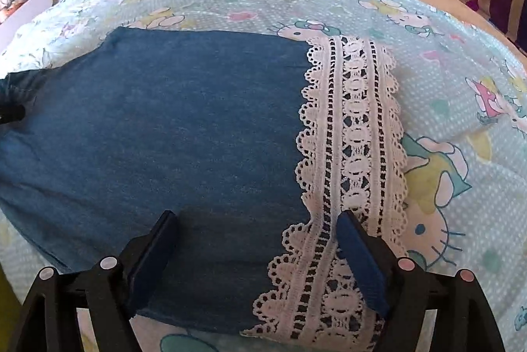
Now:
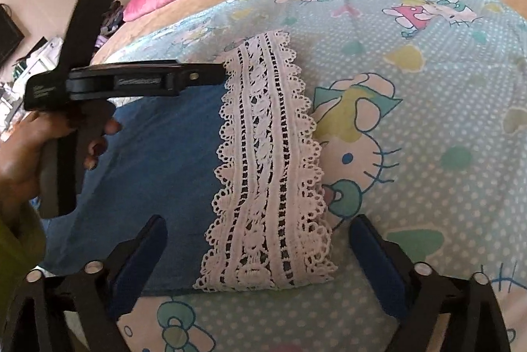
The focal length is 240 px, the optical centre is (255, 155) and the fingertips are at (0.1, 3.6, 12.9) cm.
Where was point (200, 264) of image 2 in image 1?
[252, 304]
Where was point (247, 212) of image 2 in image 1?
[329, 266]
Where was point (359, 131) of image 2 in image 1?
[435, 205]
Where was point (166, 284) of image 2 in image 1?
[193, 317]
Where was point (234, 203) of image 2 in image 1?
[312, 248]
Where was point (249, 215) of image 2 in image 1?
[331, 271]
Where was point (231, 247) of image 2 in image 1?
[310, 300]
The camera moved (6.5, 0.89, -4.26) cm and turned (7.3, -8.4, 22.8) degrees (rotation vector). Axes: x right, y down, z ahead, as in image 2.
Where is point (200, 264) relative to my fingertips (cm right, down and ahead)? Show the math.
Match in image 1: (252, 304)
Lens distortion: noticeable, but triangulation still works here
Corrected for the turn = (252, 304) rotated by (-7.3, 8.4, -22.8) degrees = (360, 335)
Shift in x = 360 - 200 = 160 px
Pixels from centre = 360 - 255 = 105 px
Depth = (focal length * move right - pixels from centre * move ahead) / shift = (240 * 6.5 - 105 * (-4.26)) / 160 = (1560 - (-447.3)) / 160 = 2007.3 / 160 = 12.5 cm
Right of the camera: about -3.1 cm
Down from the camera: about 6.2 cm
From the fingertips = (right, down, depth) - fingertips = (-3.1, 6.2, 12.5) - (0.1, 3.6, 12.9) = (-3.2, 2.6, -0.4) cm
Is that point where the fingertips would close? no
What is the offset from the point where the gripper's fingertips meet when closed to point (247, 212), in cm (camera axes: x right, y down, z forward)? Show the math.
Match in image 1: (329, 266)
Lens distortion: noticeable, but triangulation still works here
Corrected for the turn = (329, 266) rotated by (-7.3, 8.4, -22.8) degrees = (426, 264)
Shift in x = 426 - 247 = 179 px
Pixels from centre = 426 - 255 = 171 px
Depth = (focal length * move right - pixels from centre * move ahead) / shift = (240 * 6.5 - 171 * (-4.26)) / 179 = (1560 - (-728.46)) / 179 = 2288.46 / 179 = 12.8 cm
Right of the camera = (x - centre x) * depth / focal length = (247 - 255) * 12.8 / 240 = -0.4 cm
Down from the camera = (y - centre y) * depth / focal length = (212 - 155) * 12.8 / 240 = 3.0 cm
From the fingertips = (right, down, depth) - fingertips = (-0.4, 3.0, 12.8) - (0.1, 3.6, 12.9) = (-0.5, -0.6, -0.1) cm
Is that point where the fingertips would close? yes
